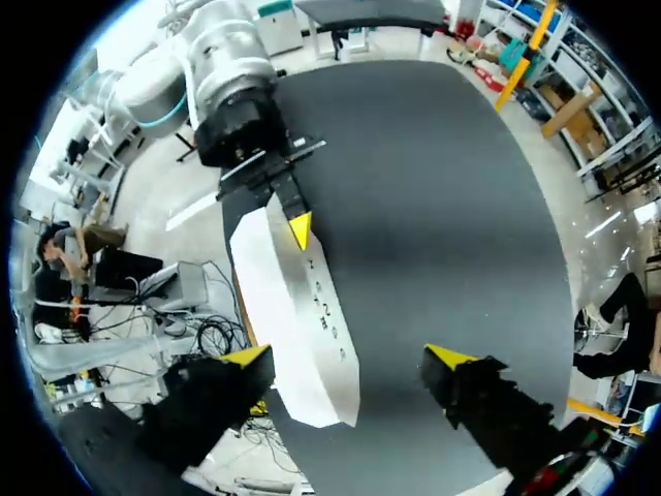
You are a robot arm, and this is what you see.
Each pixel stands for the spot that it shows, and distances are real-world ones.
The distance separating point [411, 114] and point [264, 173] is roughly 14.7 inches.
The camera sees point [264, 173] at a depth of 7.7 inches.
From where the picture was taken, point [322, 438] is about 11.9 inches away.
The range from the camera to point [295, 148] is 7.9 inches.
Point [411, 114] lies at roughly 14.8 inches from the camera.
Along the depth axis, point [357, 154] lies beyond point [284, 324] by 8.0 inches.
